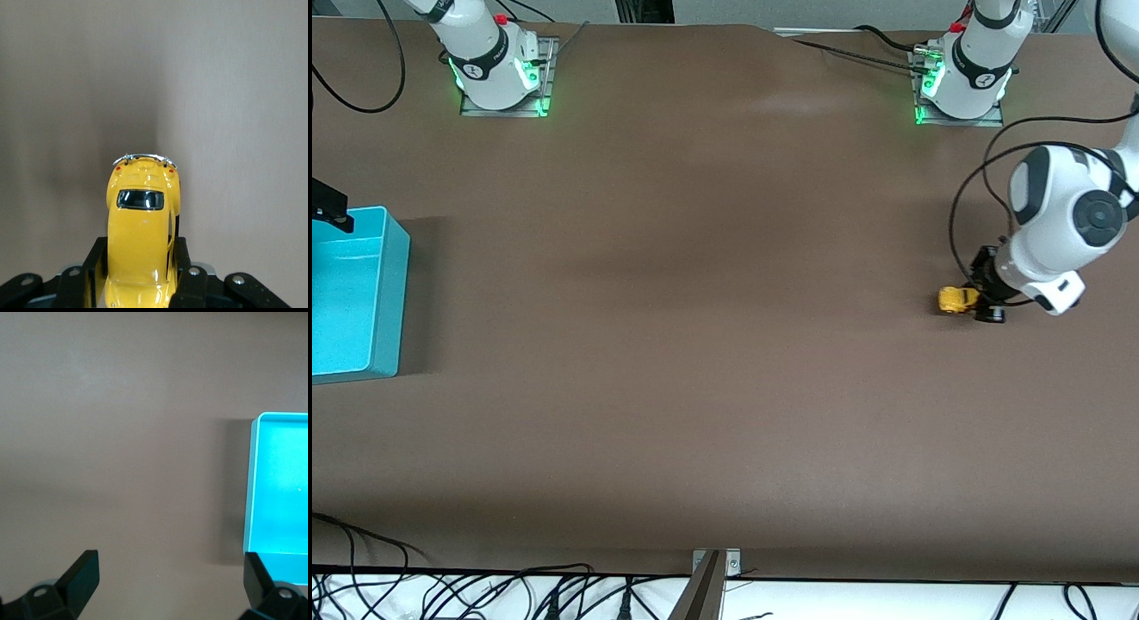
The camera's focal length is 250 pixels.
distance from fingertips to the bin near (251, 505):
32.6 cm
